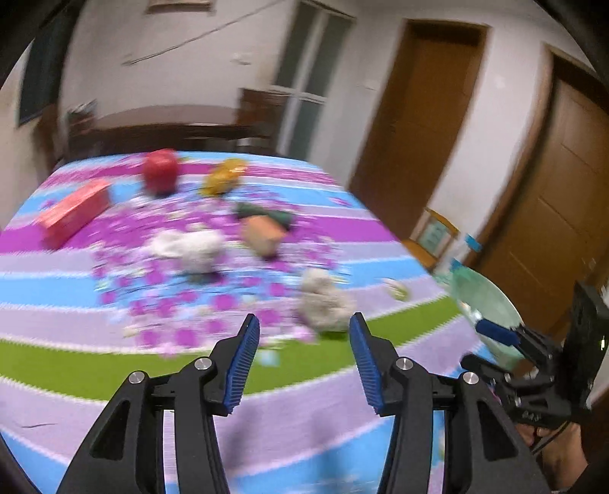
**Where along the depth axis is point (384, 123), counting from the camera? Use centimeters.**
That's 179.4 cm.

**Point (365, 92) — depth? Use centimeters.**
Somewhere near 178.9 cm.

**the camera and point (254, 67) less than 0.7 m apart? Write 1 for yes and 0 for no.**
0

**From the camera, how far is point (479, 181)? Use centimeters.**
Around 107.6 cm.

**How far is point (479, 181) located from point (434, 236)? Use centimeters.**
Roughly 49.4 cm in a straight line.

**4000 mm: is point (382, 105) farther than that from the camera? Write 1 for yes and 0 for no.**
0

